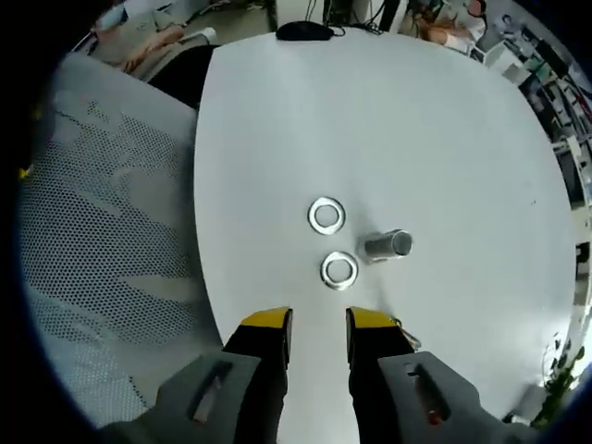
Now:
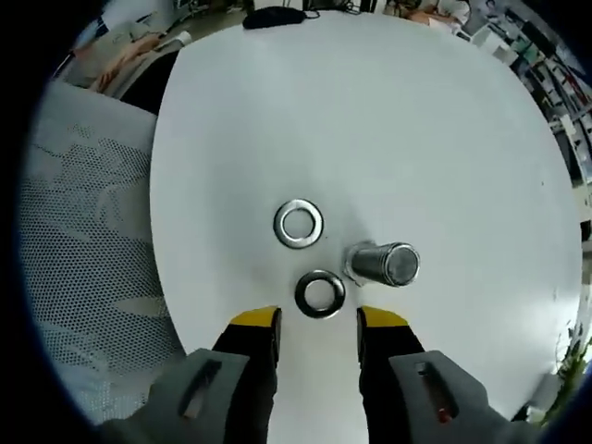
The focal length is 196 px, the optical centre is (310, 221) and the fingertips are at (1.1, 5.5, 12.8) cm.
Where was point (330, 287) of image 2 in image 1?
[347, 265]
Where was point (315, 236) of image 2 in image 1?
[338, 226]
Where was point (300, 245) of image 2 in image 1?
[326, 232]
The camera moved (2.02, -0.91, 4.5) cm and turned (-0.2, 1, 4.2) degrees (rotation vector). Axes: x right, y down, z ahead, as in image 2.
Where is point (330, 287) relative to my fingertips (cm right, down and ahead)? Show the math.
Same point in image 1: (347, 265)
Lens distortion: small
Without the rotation = (347, 265) rotated by (0.2, -1, -4.2) degrees = (347, 261)
Shift in y = 261 - 287 = -26 px
Pixels from centre = 261 - 221 = 40 px
Depth = (focal length * move down - pixels from centre * move ahead) / shift = (196 * (-0.91) - 40 * 4.5) / (-26) = (-178.36 - 180) / (-26) = -358.36 / (-26) = 13.8 cm
Right of the camera ≈ 1.4 cm
Down from the camera ≈ 4.8 cm
From the fingertips = (right, down, depth) - fingertips = (1.4, 4.8, 13.8) - (1.1, 5.5, 12.8) = (0.3, -0.7, 1.0) cm
Would the fingertips close on that exact spot? maybe
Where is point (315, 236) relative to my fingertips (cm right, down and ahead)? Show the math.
Same point in image 1: (338, 226)
Lens distortion: small
Without the rotation = (338, 226) rotated by (0.2, -1, -4.2) degrees = (335, 223)
Shift in x = 335 - 315 = 20 px
Pixels from centre = 335 - 310 = 25 px
Depth = (focal length * move right - pixels from centre * move ahead) / shift = (196 * 2.02 - 25 * 4.5) / 20 = (395.92 - 112.5) / 20 = 283.42 / 20 = 14.2 cm
Right of the camera = (x - centre x) * depth / focal length = (315 - 310) * 14.2 / 196 = 0.4 cm
Down from the camera = (y - centre y) * depth / focal length = (236 - 221) * 14.2 / 196 = 1.1 cm
From the fingertips = (right, down, depth) - fingertips = (0.4, 1.1, 14.2) - (1.1, 5.5, 12.8) = (-0.7, -4.4, 1.4) cm
Would the fingertips close on that exact spot? no
